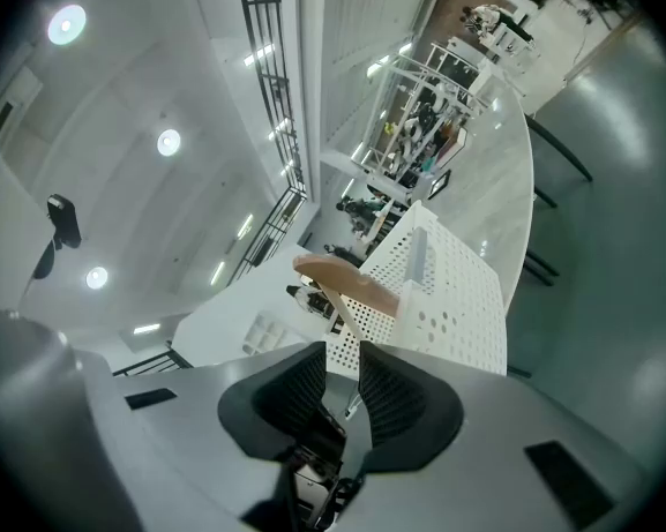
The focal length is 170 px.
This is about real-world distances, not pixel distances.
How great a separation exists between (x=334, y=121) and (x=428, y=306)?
14.348ft

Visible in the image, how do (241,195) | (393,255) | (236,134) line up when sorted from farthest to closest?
1. (241,195)
2. (236,134)
3. (393,255)

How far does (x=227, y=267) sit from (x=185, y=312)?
2334 mm

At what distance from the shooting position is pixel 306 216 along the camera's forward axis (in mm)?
5344

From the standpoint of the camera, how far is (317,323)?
11.480ft

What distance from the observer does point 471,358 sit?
148 mm

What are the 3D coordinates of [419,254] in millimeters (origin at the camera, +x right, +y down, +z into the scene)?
(88, -11, 167)

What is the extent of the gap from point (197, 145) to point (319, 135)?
335.9 centimetres

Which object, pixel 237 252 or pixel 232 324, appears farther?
pixel 237 252

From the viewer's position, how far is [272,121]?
10.184 feet

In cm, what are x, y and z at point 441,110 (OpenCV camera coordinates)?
(127.2, -182.9, 141.1)

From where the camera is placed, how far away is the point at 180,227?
4.126 m

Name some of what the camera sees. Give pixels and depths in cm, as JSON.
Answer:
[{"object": "basket", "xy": [455, 286], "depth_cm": 18.3}]

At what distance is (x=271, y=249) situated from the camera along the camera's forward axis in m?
5.416

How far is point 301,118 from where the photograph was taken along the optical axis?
2.350 meters

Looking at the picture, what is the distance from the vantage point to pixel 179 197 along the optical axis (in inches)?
143.08

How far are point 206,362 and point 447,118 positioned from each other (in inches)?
243.69

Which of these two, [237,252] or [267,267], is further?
[237,252]
